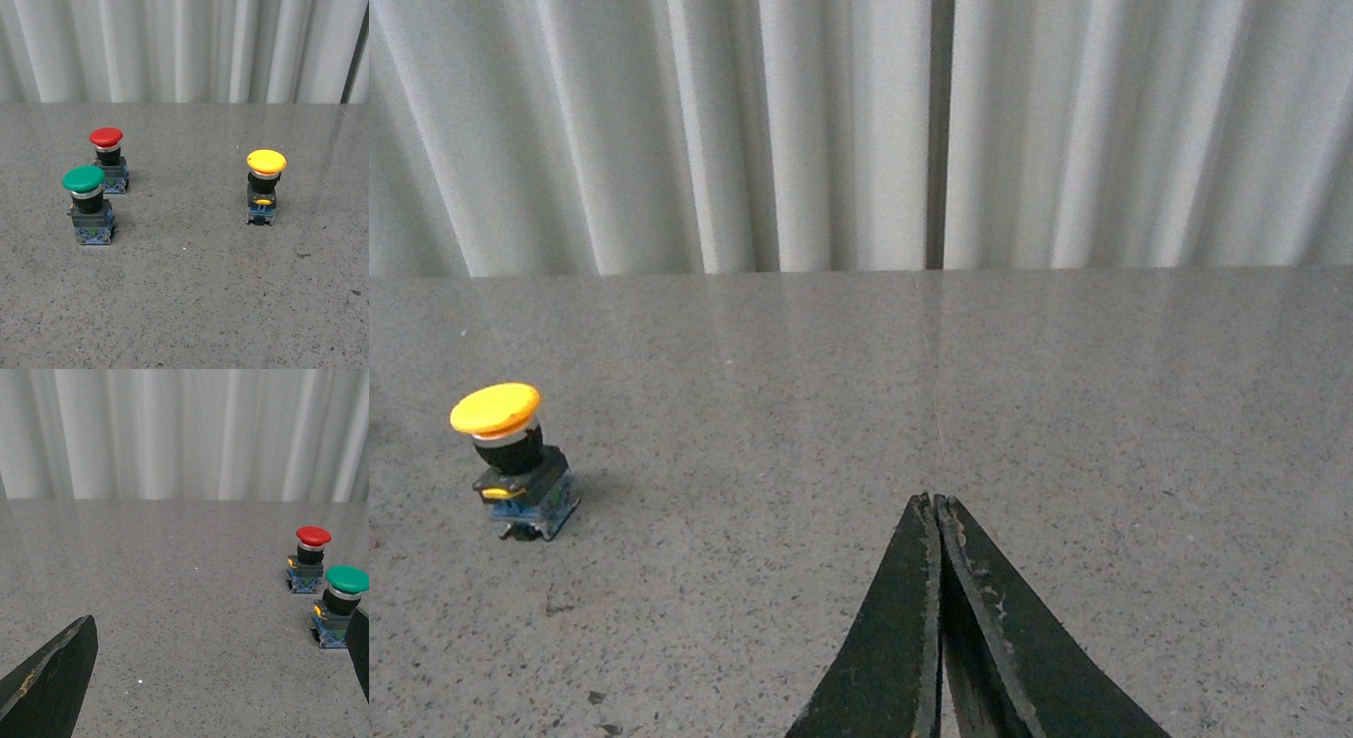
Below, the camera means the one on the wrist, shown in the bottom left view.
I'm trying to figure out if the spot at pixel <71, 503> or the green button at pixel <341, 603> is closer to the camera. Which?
It looks like the green button at pixel <341, 603> is nearer.
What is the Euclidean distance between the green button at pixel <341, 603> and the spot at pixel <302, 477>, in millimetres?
453 millimeters
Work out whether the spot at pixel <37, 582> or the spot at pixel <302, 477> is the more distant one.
The spot at pixel <302, 477> is deeper.
